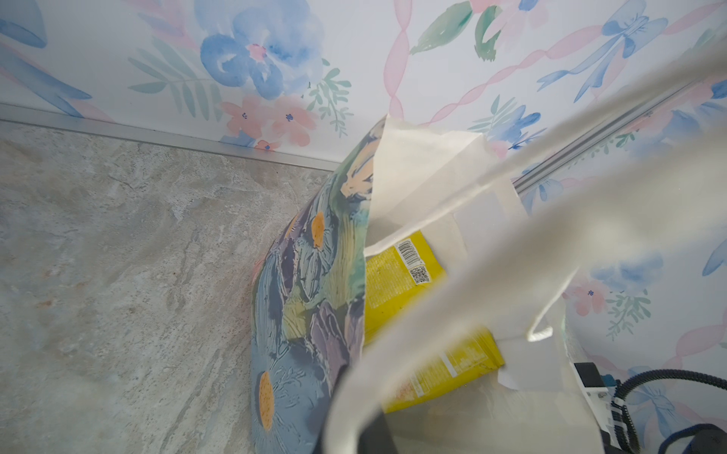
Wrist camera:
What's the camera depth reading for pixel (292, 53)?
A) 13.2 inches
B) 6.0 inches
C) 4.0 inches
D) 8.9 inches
A

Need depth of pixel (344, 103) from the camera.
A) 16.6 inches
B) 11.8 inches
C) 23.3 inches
A

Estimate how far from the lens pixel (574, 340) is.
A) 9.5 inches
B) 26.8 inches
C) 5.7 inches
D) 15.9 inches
B

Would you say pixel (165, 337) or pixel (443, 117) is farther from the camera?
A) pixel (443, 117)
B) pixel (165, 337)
A

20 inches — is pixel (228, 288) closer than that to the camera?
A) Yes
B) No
A

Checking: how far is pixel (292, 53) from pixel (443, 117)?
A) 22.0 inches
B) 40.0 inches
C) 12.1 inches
C

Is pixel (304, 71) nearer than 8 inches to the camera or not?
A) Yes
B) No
B

